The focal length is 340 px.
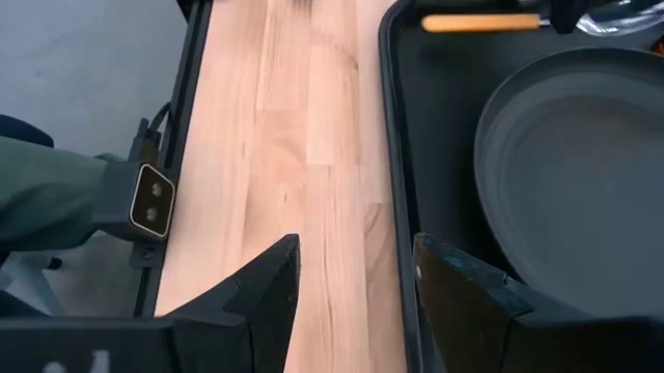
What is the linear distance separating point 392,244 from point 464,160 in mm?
97

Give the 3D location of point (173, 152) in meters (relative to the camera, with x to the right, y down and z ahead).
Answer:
(-0.135, -0.031, 0.290)

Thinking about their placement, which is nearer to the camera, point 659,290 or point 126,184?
point 126,184

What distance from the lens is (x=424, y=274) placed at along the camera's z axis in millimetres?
95

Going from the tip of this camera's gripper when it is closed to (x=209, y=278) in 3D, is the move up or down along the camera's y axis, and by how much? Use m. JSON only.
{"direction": "down", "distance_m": 0.048}

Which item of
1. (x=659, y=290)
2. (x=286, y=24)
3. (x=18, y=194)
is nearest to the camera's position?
(x=659, y=290)

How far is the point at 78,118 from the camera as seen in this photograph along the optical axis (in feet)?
4.292

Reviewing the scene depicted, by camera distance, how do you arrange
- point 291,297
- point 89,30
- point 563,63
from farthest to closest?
point 89,30
point 563,63
point 291,297

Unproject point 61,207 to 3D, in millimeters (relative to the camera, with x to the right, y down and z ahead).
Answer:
(-509, 36, 633)

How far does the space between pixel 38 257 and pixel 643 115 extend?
1497 millimetres

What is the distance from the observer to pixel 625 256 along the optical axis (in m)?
0.250

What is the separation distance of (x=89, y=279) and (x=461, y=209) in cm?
125.8

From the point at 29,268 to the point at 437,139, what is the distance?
1331 millimetres

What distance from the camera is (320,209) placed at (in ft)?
0.883

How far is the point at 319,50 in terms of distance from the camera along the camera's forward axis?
333 millimetres

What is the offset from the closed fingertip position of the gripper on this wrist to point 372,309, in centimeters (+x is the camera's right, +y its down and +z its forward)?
(2.1, 6.8, 13.1)

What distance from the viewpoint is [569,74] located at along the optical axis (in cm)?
29.4

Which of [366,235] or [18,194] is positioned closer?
[366,235]

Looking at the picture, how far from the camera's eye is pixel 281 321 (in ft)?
0.265

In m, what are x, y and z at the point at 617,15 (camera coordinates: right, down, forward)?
(0.298, -0.180, 0.344)

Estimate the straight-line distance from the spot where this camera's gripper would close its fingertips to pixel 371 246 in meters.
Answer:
0.152

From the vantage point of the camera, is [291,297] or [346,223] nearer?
[291,297]

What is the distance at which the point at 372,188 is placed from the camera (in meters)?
0.276

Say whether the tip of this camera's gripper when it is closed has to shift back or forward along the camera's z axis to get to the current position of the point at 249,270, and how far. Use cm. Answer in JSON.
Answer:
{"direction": "back", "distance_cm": 3.1}

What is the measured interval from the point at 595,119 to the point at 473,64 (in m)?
0.115

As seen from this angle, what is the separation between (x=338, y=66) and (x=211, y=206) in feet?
0.582

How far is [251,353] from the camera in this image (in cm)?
6.0
